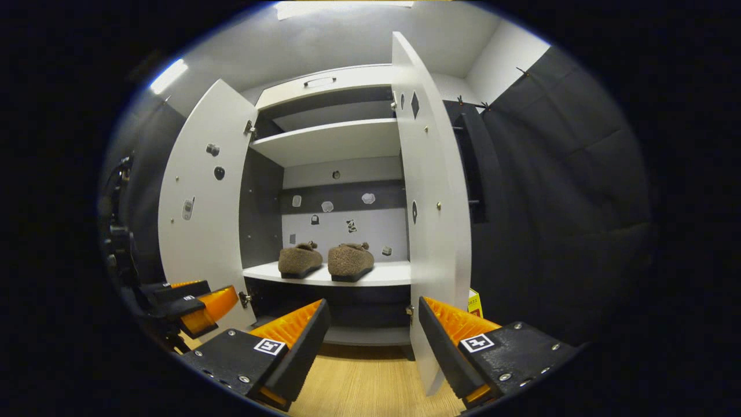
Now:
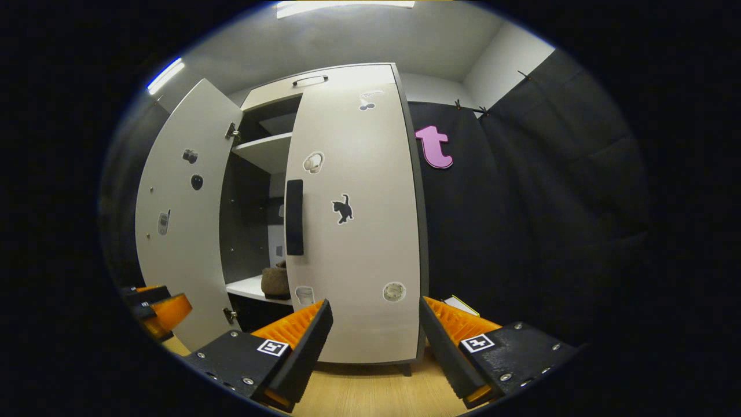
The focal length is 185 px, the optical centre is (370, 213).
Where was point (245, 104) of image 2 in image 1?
[259, 103]
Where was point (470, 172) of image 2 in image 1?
[474, 164]
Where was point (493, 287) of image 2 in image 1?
[498, 278]
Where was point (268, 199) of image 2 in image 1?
[282, 190]
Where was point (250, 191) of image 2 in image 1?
[264, 185]
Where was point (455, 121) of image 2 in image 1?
[459, 118]
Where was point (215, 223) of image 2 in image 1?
[231, 214]
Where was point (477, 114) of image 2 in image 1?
[479, 110]
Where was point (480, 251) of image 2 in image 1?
[485, 243]
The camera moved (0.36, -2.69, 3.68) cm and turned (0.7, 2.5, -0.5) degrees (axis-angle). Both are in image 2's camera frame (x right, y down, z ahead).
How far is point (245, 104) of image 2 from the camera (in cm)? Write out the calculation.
In image 1: (259, 103)
Lens distortion: too large to triangulate
Depth ≈ 42.3 cm
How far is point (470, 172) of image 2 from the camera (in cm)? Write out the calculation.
In image 1: (474, 164)
Lens distortion: too large to triangulate
Depth ≈ 80.4 cm
